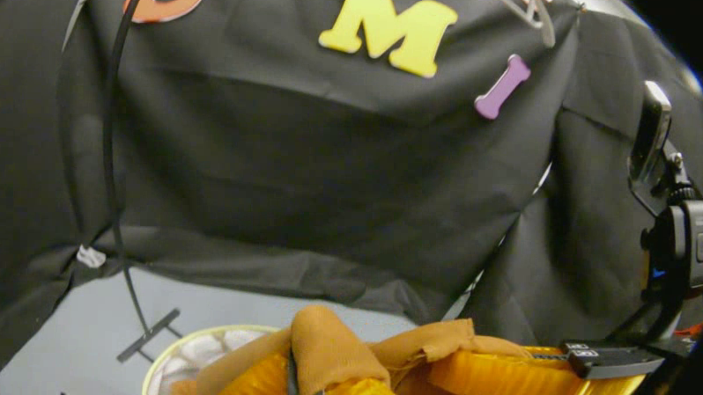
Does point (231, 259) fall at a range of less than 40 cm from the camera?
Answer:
No.
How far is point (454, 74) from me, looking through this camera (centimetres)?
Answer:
68.5 cm.
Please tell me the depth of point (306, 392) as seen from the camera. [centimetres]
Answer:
8.1 cm.
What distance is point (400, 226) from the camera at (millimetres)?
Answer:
911 mm.
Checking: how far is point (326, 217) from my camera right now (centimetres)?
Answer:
86.9 cm.
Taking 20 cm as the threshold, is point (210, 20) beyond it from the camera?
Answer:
Yes.
